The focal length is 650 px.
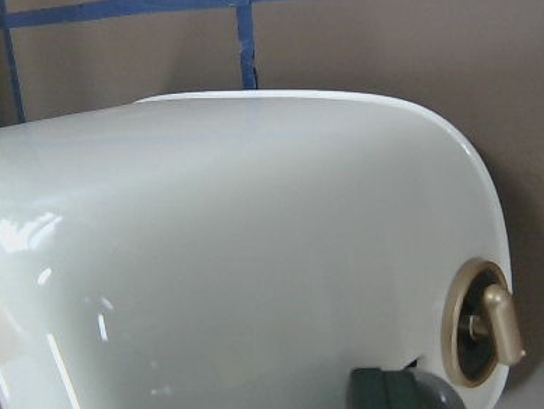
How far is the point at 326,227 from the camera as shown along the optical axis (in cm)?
16.8

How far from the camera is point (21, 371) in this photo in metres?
0.139

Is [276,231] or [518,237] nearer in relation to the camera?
[276,231]

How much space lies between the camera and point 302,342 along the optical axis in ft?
0.516

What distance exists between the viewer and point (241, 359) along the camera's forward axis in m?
0.147

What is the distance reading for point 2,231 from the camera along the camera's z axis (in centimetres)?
14.3

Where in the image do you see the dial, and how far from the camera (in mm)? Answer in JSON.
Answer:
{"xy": [484, 322], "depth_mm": 195}

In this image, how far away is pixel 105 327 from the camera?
0.135 meters

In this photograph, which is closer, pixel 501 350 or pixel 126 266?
pixel 126 266

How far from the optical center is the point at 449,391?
0.514 ft

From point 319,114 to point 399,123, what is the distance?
0.087 ft

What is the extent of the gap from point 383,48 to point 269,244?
0.121 m

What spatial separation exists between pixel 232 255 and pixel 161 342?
2.5 cm

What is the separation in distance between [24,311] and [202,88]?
0.685 feet

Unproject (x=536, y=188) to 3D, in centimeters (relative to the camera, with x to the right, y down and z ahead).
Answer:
(9.1, -0.5, 21.5)

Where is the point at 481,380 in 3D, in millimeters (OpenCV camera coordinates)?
(65, 55, 198)

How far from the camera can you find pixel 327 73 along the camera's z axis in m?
0.268

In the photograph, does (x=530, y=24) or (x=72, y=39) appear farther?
(x=72, y=39)
